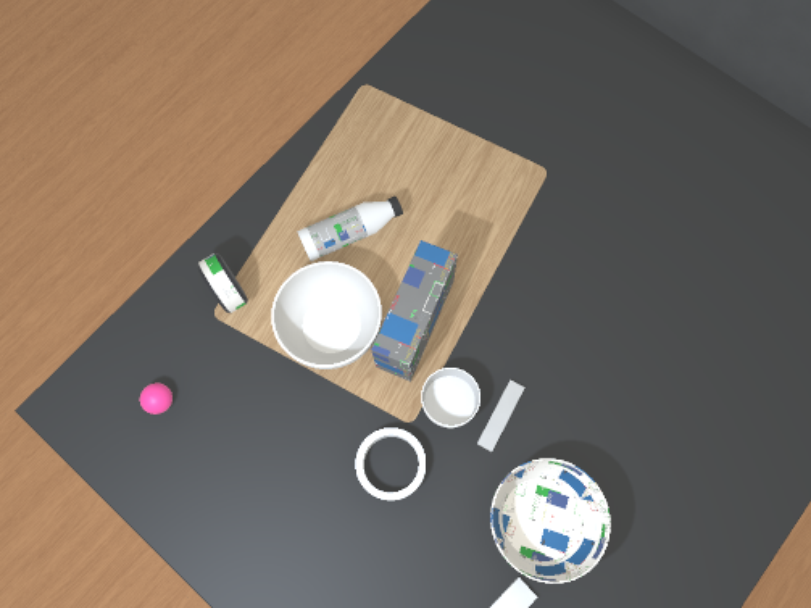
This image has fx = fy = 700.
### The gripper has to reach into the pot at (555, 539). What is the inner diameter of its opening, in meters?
0.15

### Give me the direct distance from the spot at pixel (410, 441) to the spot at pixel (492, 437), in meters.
0.12

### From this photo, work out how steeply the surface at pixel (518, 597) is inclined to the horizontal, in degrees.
0

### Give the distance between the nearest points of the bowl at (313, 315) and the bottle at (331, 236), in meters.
0.03

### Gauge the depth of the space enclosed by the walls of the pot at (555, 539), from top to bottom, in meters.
0.07

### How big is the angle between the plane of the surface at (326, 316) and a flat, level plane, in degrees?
0

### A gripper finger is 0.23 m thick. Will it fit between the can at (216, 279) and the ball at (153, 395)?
no

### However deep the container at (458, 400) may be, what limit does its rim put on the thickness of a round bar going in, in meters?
0.08

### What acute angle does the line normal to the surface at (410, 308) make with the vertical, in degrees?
0

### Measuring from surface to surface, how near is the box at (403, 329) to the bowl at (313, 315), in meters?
0.01

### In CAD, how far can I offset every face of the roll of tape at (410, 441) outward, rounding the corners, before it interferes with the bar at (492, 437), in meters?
0.07

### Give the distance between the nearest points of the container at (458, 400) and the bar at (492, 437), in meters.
0.02

